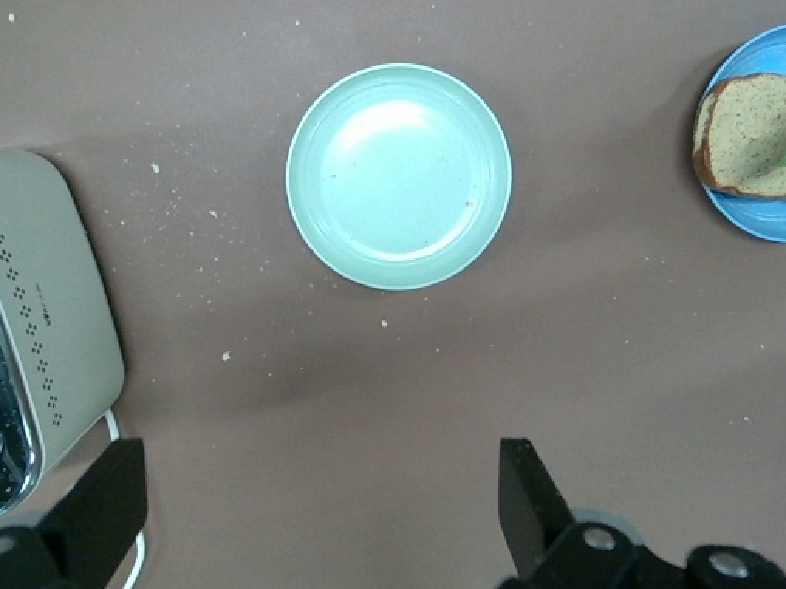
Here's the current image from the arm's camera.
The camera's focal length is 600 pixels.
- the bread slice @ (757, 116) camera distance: 514 millimetres.
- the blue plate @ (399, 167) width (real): 197 millimetres.
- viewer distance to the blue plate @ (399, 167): 543 millimetres.
